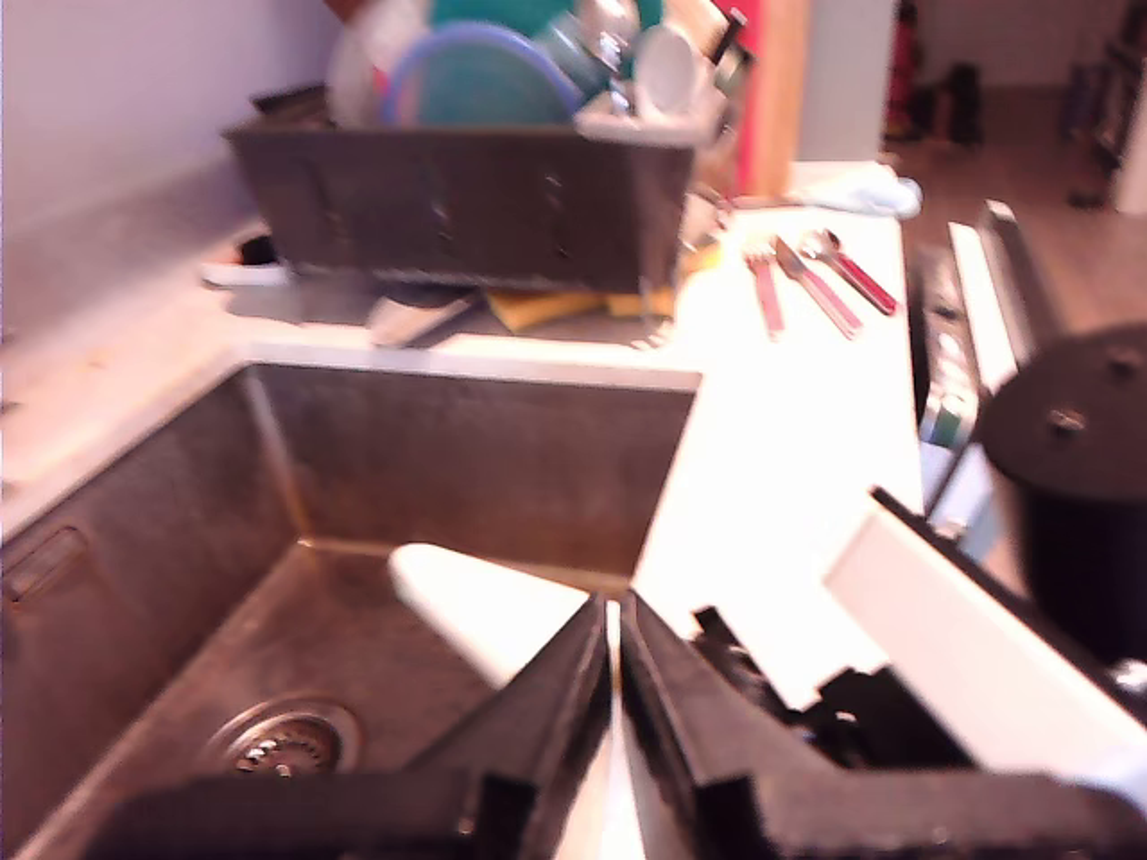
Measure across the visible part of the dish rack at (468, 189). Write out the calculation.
Actual size ≈ 32.1 cm
Edges: (242, 169), (678, 238)
Apparent size = √((678 − 242)² + (238 − 169)²) = 441 px
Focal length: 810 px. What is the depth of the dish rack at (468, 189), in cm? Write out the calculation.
Distance = focal length × actual size ÷ apparent size = 810 × 32.1 ÷ 441 = 59.0 cm
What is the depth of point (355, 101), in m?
0.59
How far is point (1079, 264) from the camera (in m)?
3.00
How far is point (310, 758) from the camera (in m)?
0.54
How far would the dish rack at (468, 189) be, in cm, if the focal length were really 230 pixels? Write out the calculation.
Distance = focal length × actual size ÷ apparent size = 230 × 32.1 ÷ 441 = 16.7 cm
